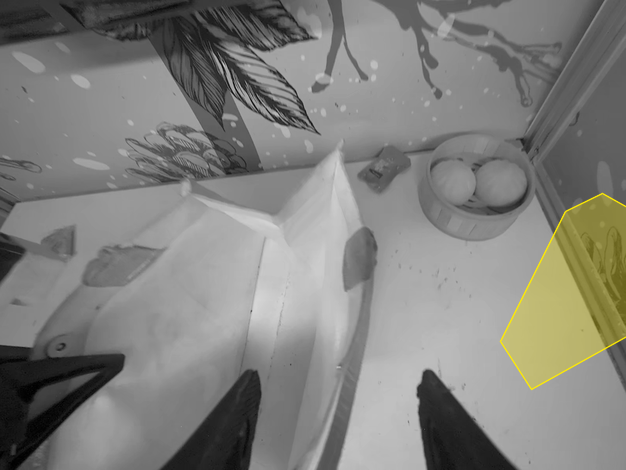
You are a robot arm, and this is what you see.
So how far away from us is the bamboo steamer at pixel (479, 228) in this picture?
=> 39.0 centimeters or so.
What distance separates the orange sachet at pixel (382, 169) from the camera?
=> The camera is 50.5 centimeters from the orange sachet at pixel (382, 169).
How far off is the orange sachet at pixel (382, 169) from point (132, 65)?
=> Around 46.1 centimeters, point to point.
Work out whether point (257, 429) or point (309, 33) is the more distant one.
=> Point (309, 33) is further away.
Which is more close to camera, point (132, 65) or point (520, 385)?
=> I'd say point (520, 385).
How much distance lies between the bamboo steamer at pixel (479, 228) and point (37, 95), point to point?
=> Roughly 78.4 centimeters.
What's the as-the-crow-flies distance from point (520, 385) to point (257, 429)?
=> They're about 34.4 centimeters apart.
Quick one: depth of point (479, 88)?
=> Approximately 45.9 centimeters.
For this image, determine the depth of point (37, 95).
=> 50.6 centimeters.
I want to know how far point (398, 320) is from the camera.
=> Depth: 39.1 centimeters.
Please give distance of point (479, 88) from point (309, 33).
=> My estimate is 31.9 centimeters.
